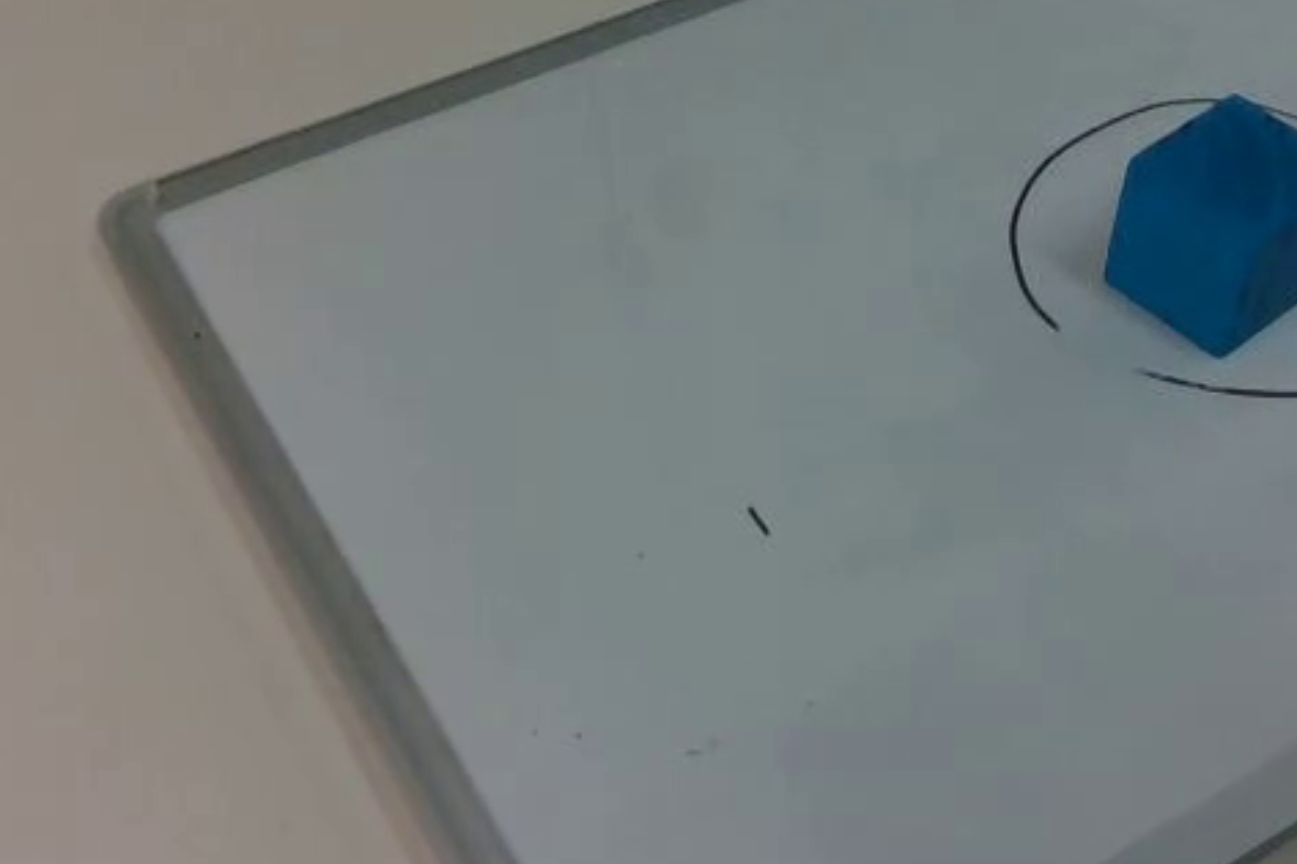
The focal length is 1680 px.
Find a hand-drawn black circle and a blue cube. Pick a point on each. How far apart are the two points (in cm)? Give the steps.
Hand-drawn black circle: pixel (1117, 122), depth ≈ 59.8 cm
Blue cube: pixel (1232, 204), depth ≈ 49.1 cm
Gap across the image ≈ 4.9 cm
Depth gap = 59.8 - 49.1 = 10.7 cm
Straight-line distance = √(gap across the image² + depth gap²) = √(4.9² + 10.7²) = 11.8 cm
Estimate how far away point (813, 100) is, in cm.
60.6
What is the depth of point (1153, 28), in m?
0.63
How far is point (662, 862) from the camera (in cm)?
41.5
